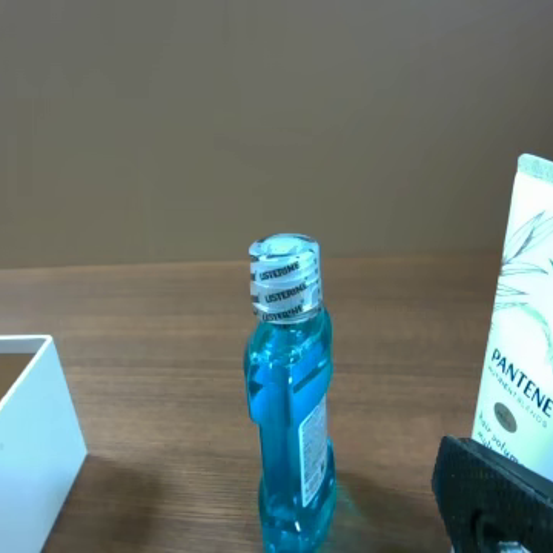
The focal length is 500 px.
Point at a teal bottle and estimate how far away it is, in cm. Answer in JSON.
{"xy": [291, 344], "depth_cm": 21.8}
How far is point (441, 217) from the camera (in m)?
0.555
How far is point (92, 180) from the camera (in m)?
0.615
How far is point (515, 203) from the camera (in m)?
0.173
